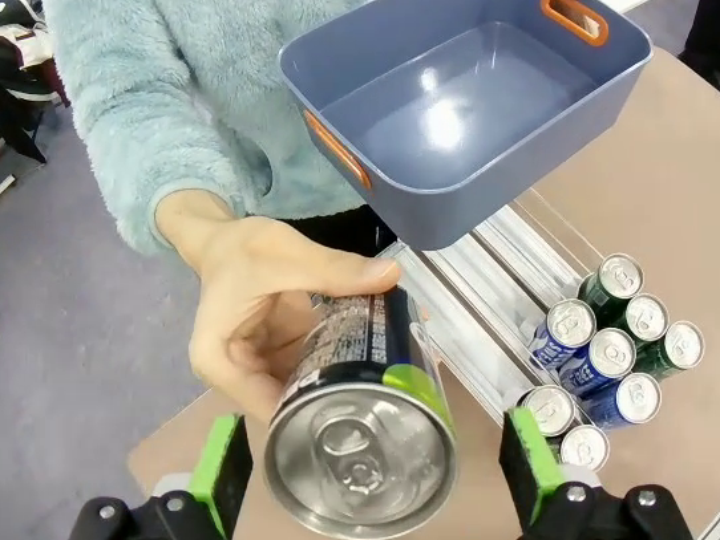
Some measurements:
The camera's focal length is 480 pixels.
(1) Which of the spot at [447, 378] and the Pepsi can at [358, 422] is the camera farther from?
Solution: the spot at [447, 378]
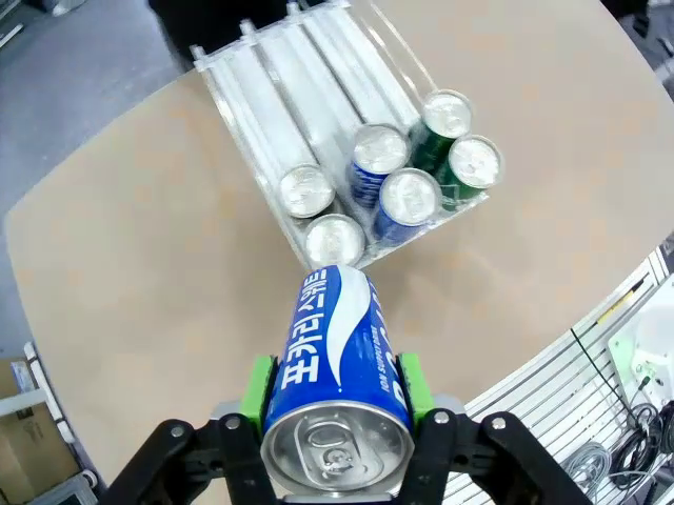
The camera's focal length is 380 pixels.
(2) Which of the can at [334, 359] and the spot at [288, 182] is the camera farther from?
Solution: the spot at [288, 182]
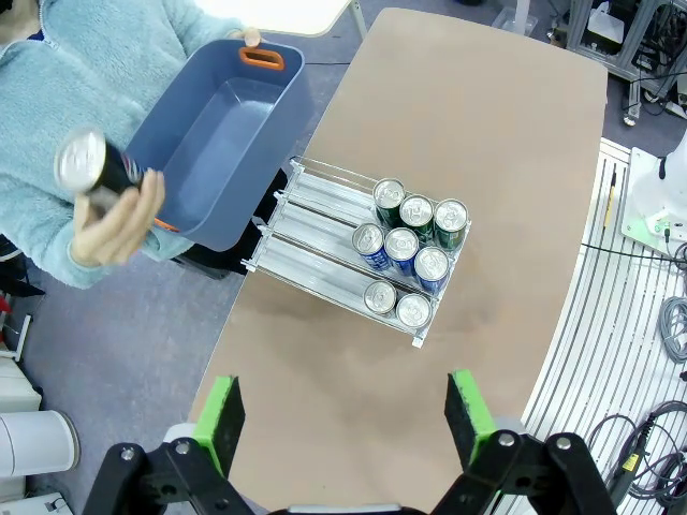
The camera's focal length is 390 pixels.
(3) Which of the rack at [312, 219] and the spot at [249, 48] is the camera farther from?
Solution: the rack at [312, 219]
